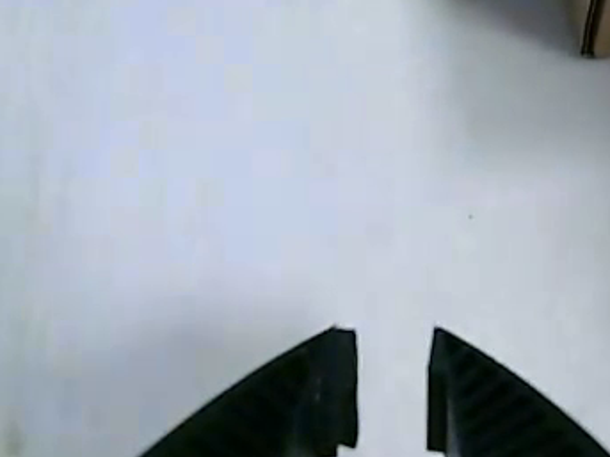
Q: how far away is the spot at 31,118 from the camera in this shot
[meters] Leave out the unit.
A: 0.21
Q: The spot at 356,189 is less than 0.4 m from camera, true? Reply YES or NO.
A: YES
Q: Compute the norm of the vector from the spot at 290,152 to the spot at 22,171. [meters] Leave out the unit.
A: 0.06
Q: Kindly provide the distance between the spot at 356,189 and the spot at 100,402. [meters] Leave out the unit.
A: 0.07
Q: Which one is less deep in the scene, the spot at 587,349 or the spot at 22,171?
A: spot at 587,349
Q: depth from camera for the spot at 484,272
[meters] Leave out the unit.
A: 0.17
